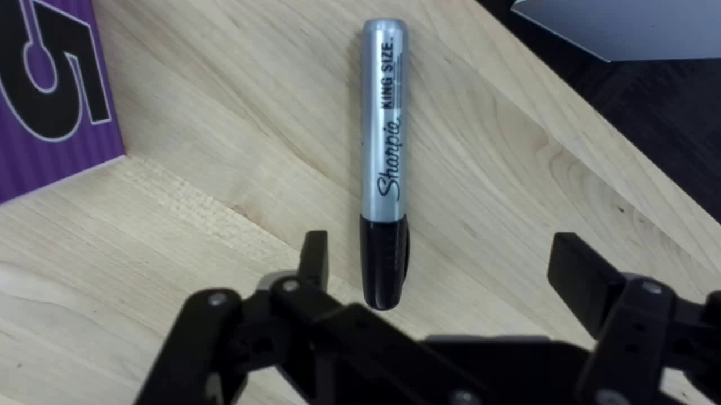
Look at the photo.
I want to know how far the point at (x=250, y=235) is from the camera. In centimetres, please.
21.6 cm
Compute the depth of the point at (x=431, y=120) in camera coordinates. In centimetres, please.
20.4 cm
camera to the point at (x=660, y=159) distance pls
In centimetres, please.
116.1 cm
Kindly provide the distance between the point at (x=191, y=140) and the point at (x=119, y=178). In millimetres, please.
41 mm
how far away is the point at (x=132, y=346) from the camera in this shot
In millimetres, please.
232 mm
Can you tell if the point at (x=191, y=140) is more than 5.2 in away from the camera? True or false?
true
